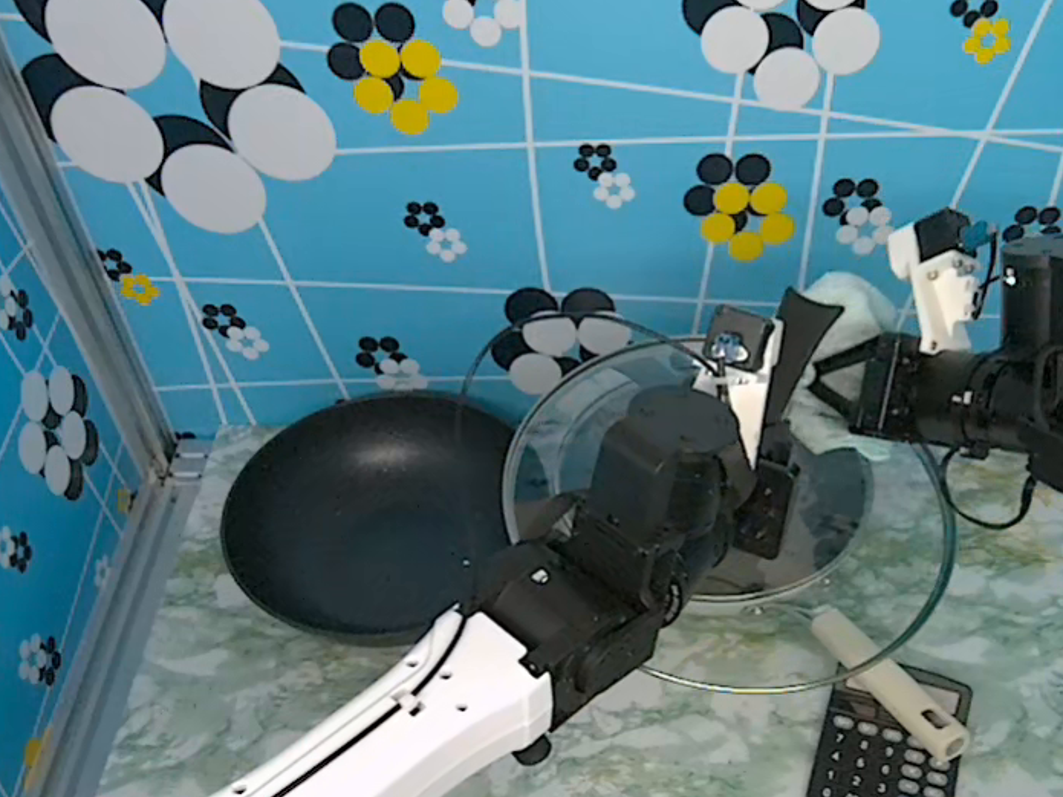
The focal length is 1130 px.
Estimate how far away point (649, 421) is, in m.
0.556
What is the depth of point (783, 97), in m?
0.971
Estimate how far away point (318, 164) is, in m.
1.012
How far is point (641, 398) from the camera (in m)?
0.563
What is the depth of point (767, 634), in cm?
107.6
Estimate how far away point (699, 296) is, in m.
1.135
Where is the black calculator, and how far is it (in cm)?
(875, 741), 97.5 cm
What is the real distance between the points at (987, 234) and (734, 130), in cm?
36.8
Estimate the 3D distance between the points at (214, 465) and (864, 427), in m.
0.788
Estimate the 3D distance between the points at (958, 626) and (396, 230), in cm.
65.5
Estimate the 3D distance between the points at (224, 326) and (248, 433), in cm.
13.8
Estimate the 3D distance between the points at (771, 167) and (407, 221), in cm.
34.3
